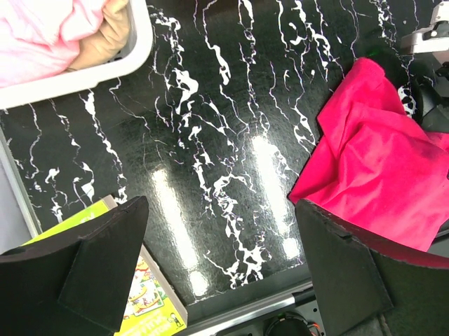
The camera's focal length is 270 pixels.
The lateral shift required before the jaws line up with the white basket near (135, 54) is 3in left.
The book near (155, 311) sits 11in from the gripper's fingertips.
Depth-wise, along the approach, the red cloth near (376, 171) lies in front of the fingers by 6in.
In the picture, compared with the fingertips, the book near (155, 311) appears lower.
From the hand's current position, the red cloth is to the right.
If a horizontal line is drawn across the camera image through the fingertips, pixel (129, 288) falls below it.
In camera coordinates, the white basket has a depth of 10in.
